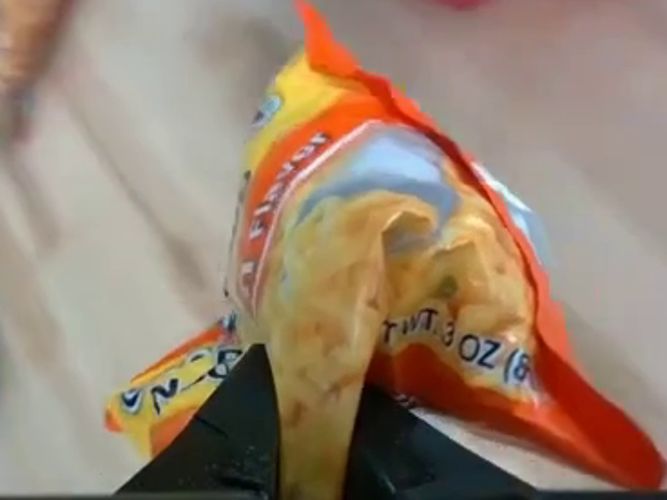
What's the depth to the point at [107, 310]?

0.34 m.

How much farther away does the point at [127, 189] sit than the point at [383, 211]?

0.24 m.

In this photo, does the point at [345, 355] lie less than 0.06 m from the point the shot was taken from? (yes/no)

No.

